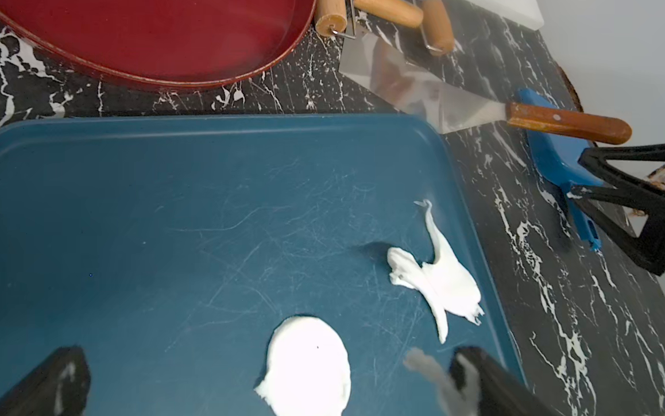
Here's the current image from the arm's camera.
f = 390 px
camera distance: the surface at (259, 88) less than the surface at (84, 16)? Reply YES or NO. NO
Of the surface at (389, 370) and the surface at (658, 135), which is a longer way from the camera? surface at (658, 135)
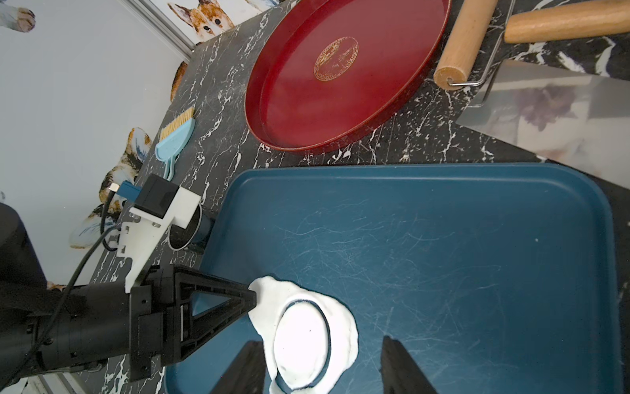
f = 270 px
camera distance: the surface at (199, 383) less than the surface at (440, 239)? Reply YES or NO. NO
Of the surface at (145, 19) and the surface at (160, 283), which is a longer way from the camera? surface at (145, 19)
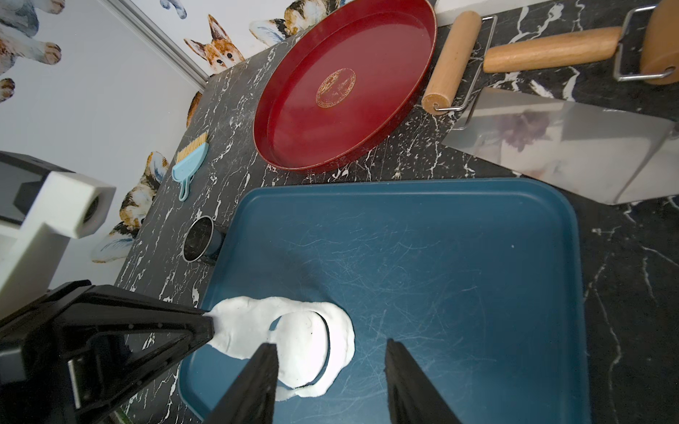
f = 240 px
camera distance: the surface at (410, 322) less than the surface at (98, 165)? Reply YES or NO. YES
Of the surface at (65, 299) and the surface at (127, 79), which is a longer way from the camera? surface at (127, 79)
